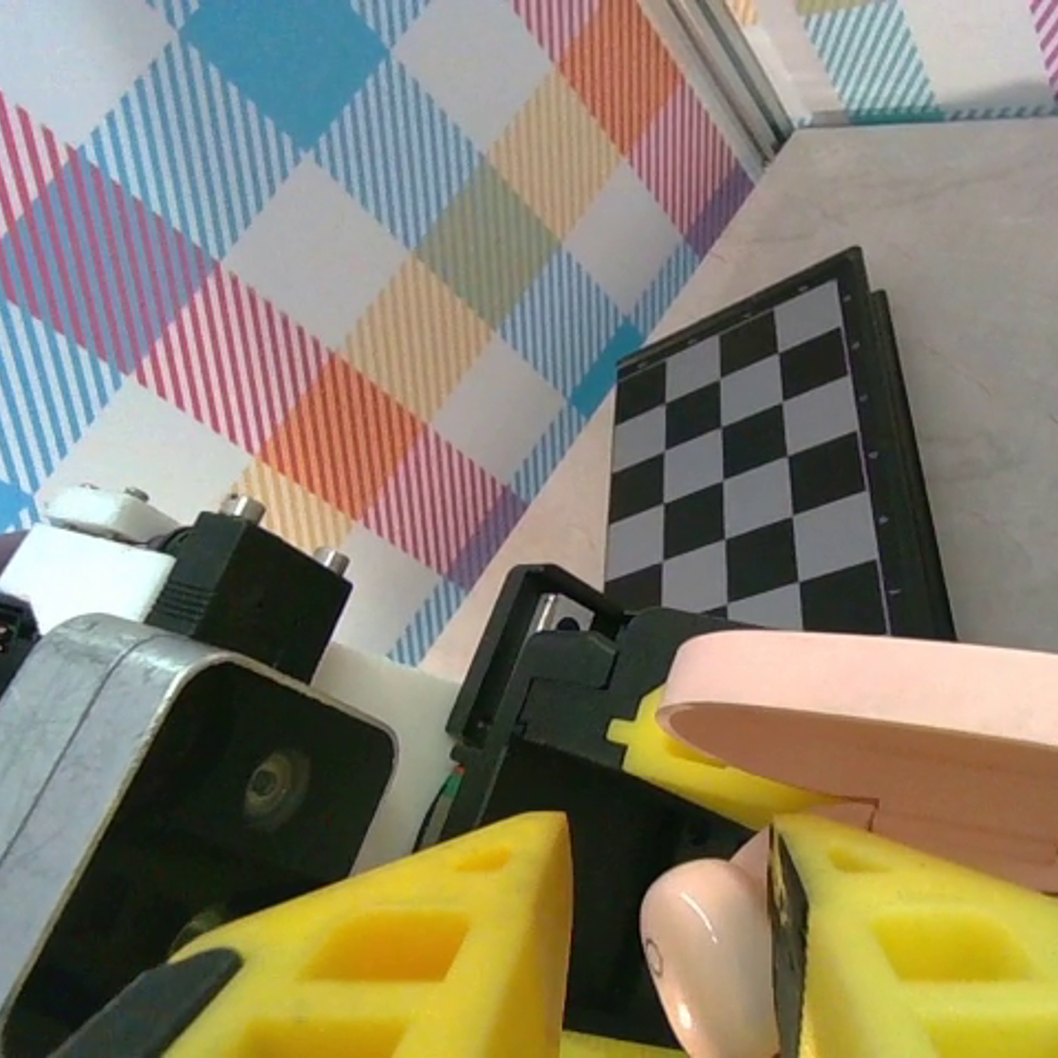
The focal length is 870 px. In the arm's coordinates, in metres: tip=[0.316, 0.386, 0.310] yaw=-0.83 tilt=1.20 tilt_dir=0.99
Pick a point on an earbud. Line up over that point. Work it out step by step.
Earbud: at (704, 926)
Going straight down, the gripper lands at: (753, 900)
Error right in the picture ≈ -0.006 m
Error up in the picture ≈ -0.002 m
Picture right, in the arm's axes = (cos(yaw), sin(yaw)) = (cos(-0.83), sin(-0.83)) = (0.675, -0.738)
Picture up, in the arm's axes = (-sin(yaw), cos(yaw)) = (0.738, 0.675)
Move = error right × picture right + error up × picture up = -0.006 × (0.675, -0.738) + (-0.002) × (0.738, 0.675) = (-0.006, 0.003) m
New position = tip + move = (0.316, 0.386) + (-0.006, 0.003) = (0.310, 0.389) m
Length of the move = √((-0.006)² + 0.003²) = 0.007 m
Lined up already (within 0.02 m)? 0.007 < 0.02, so yes
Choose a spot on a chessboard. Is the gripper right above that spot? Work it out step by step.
Chessboard: at (768, 497)
Going straight down, the gripper lands at: (753, 900)
Error right in the picture ≈ -0.089 m
Error up in the picture ≈ 0.270 m
Picture right, in the arm's axes = (cos(yaw), sin(yaw)) = (cos(-0.83), sin(-0.83)) = (0.675, -0.738)
Picture up, in the arm's axes = (-sin(yaw), cos(yaw)) = (0.738, 0.675)
Move = error right × picture right + error up × picture up = -0.089 × (0.675, -0.738) + 0.270 × (0.738, 0.675) = (0.139, 0.248) m
New position = tip + move = (0.316, 0.386) + (0.139, 0.248) = (0.455, 0.634) m
Length of the move = √(0.139² + 0.248²) = 0.284 m
Lined up (within 0.02 m)? 0.284 ≥ 0.02, so no
